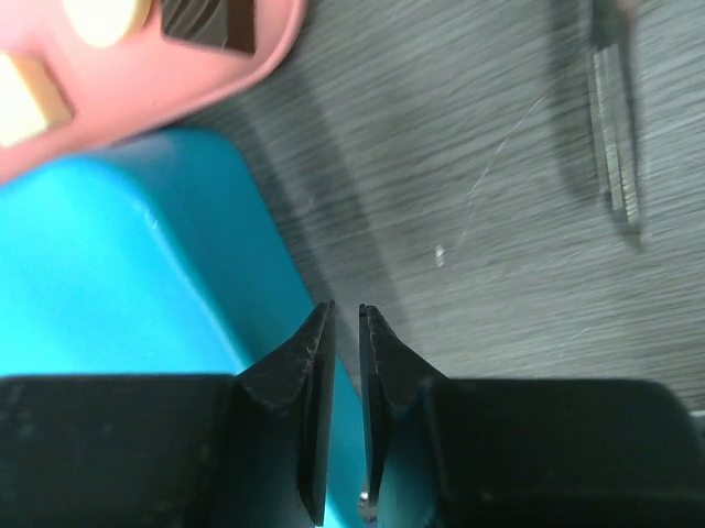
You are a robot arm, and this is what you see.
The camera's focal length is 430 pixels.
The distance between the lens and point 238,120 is 15.9 cm.
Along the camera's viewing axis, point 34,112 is 15.7 cm out.
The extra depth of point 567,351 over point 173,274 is 5.0 cm.
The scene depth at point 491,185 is 14.8 cm.
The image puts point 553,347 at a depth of 17.1 cm.
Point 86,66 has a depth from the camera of 16.0 cm.
